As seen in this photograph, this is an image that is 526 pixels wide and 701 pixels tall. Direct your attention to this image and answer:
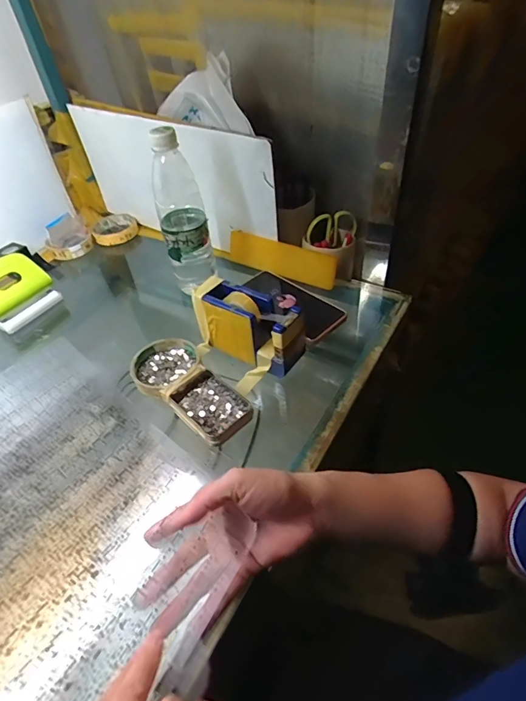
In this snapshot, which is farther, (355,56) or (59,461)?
(355,56)

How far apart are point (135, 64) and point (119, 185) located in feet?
0.813

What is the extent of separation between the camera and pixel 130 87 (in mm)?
855

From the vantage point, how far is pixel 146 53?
0.768 metres

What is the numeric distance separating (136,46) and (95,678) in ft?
3.124

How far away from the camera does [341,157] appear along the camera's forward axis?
60.6 cm

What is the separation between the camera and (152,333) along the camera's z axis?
106.3cm

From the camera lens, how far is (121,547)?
1.192 ft

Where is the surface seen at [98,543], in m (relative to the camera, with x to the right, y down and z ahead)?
(-0.150, 0.176, 0.370)

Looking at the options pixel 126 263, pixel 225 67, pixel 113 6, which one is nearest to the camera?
pixel 225 67

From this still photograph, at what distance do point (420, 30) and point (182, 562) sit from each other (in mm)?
545

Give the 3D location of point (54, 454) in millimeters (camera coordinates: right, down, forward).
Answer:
(-228, 114, 444)

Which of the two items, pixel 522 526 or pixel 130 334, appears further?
pixel 130 334

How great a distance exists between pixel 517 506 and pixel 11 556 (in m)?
0.450

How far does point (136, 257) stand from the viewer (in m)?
0.922

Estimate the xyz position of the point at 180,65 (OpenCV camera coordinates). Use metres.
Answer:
(-0.148, -0.513, 0.733)

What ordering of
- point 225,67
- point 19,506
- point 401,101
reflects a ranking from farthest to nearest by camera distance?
1. point 225,67
2. point 401,101
3. point 19,506

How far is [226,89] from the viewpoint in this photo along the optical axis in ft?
1.956

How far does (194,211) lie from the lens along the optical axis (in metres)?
0.588

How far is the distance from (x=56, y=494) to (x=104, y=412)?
4.02 inches

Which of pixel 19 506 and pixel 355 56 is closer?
pixel 19 506

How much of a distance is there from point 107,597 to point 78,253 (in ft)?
2.015

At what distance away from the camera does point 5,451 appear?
17.79 inches
